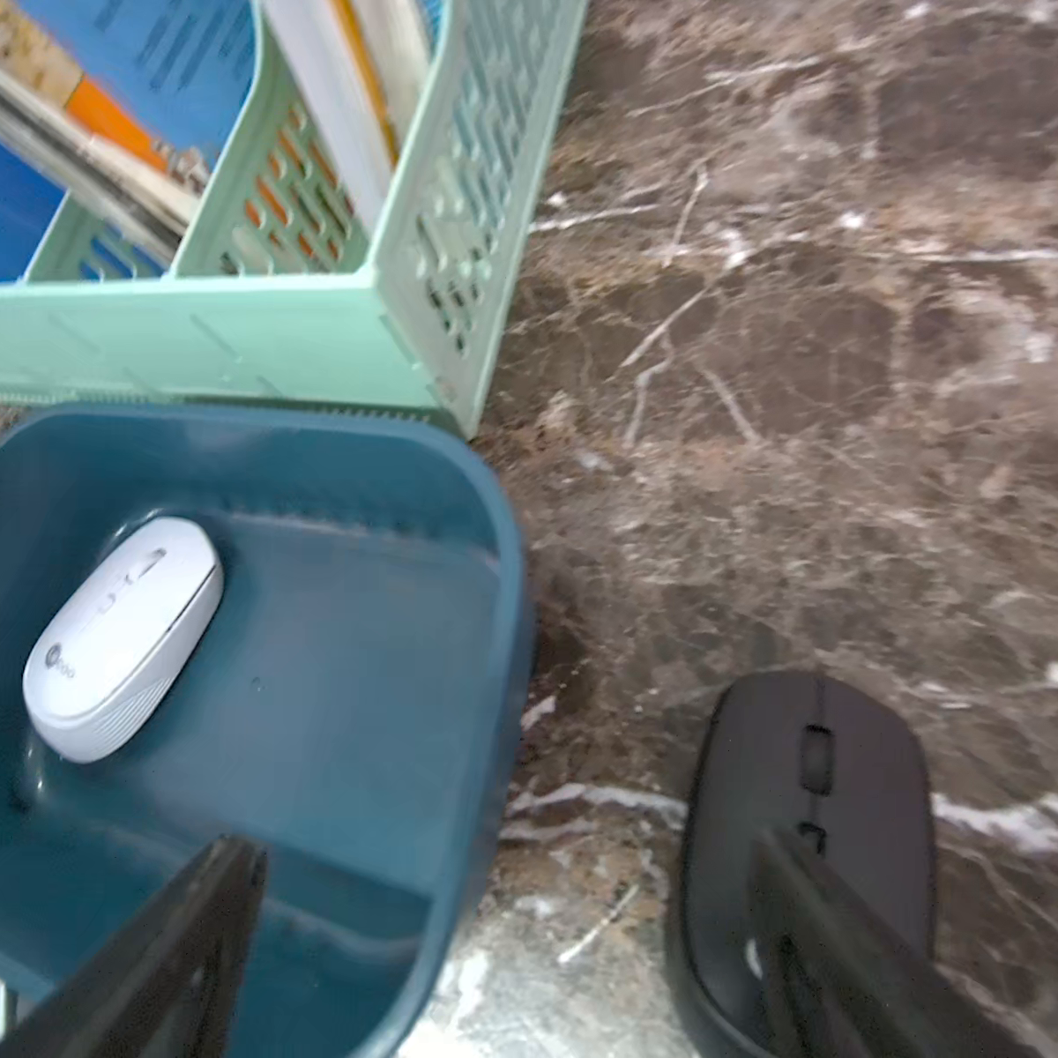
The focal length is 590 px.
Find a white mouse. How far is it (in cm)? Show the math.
Pixel: (108, 655)
Edge pixels: (70, 599), (177, 674)
Apparent span = sqrt((177 - 70)**2 + (674 - 599)**2) = 131 px
Real span ~ 5.6 cm
Distance from the camera = focal length * real span / apparent span = 590 * 5.6 / 131 = 25.2 cm
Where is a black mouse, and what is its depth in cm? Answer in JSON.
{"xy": [814, 765], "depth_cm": 15.5}
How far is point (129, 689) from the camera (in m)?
0.233
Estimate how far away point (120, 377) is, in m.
0.282
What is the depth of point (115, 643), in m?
0.236
